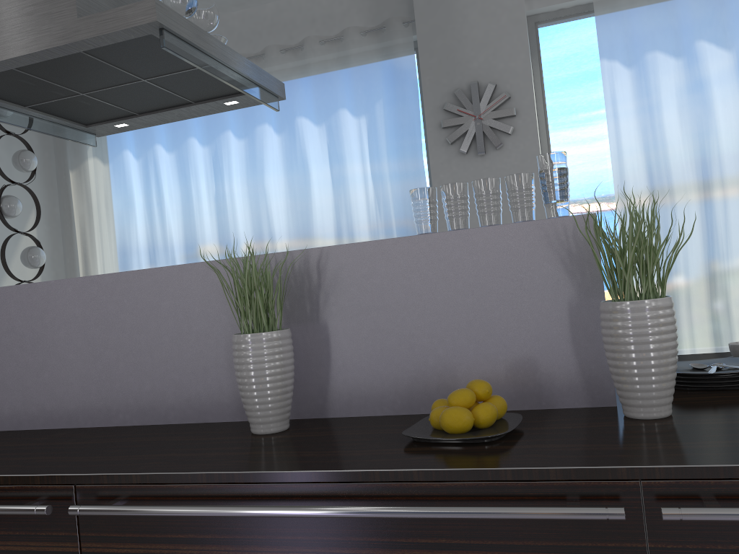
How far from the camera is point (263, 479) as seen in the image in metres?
1.21

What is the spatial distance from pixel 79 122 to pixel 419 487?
243cm

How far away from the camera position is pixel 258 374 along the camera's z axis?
4.97 ft

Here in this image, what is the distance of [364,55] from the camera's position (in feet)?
15.5

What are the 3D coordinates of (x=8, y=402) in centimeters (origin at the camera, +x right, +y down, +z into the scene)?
(-112, 39, 198)

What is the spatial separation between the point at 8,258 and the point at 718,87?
5270mm

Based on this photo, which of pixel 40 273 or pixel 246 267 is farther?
pixel 40 273

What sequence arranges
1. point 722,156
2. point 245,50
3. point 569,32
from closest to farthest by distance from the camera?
point 722,156 < point 569,32 < point 245,50

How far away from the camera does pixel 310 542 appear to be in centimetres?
118

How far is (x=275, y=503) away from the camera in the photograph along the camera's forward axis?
1.20 metres

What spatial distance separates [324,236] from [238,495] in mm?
3684

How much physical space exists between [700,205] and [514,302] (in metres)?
3.09

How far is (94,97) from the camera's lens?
2.52 m

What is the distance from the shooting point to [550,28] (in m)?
4.53

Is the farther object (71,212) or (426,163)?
(71,212)

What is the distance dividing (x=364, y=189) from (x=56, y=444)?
330cm

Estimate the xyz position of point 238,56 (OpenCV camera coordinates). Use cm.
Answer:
(-49, -82, 237)

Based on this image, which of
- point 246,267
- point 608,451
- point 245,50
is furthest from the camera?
point 245,50

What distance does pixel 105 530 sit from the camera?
131 cm

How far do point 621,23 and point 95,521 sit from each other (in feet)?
13.8

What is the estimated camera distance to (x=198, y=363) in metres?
1.79

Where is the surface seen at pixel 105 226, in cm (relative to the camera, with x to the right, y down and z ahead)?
(-222, -43, 538)

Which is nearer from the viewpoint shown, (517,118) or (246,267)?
(246,267)
